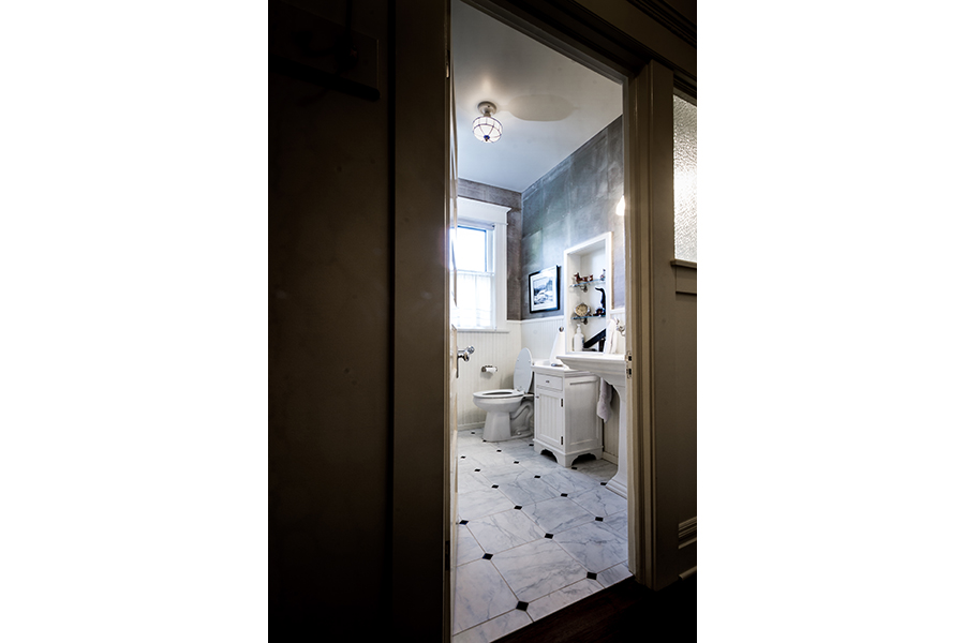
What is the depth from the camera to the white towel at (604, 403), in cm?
261.7
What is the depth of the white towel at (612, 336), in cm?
270.9
